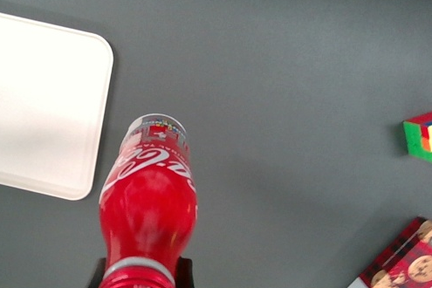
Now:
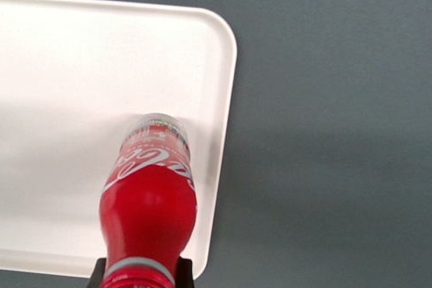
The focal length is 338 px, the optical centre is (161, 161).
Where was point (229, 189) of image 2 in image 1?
[110, 142]
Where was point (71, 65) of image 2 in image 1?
[24, 54]
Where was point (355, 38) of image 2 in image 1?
[182, 62]
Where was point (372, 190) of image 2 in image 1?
[194, 154]
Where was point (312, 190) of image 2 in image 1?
hidden
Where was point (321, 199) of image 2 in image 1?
hidden
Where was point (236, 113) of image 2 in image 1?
[115, 96]
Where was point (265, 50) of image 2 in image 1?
[132, 61]
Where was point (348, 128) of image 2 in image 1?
[179, 113]
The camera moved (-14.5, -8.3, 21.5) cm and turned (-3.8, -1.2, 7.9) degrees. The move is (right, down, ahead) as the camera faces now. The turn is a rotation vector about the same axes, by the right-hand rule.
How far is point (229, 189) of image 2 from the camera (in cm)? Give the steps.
Same point in image 1: (110, 142)
Lens distortion: small
Without the rotation = (110, 142) rotated by (3.8, 1.2, -7.9) degrees = (113, 126)
Disparity in x = 113 - 229 = -116 px
Pixels from centre = 113 - 161 = -48 px
Depth = (focal length * move right - pixels from centre * move ahead) / disparity = (338 * (-14.5) - (-48) * 21.5) / (-116) = (-4901 - (-1032)) / (-116) = -3869 / (-116) = 33.4 cm
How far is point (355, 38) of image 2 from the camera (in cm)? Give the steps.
Same point in image 1: (182, 62)
Lens distortion: small
Without the rotation = (182, 62) rotated by (3.8, 1.2, -7.9) degrees = (174, 35)
Disparity in x = 174 - 355 = -181 px
Pixels from centre = 174 - 161 = 13 px
Depth = (focal length * move right - pixels from centre * move ahead) / disparity = (338 * (-14.5) - 13 * 21.5) / (-181) = (-4901 - 279.5) / (-181) = -5180.5 / (-181) = 28.6 cm
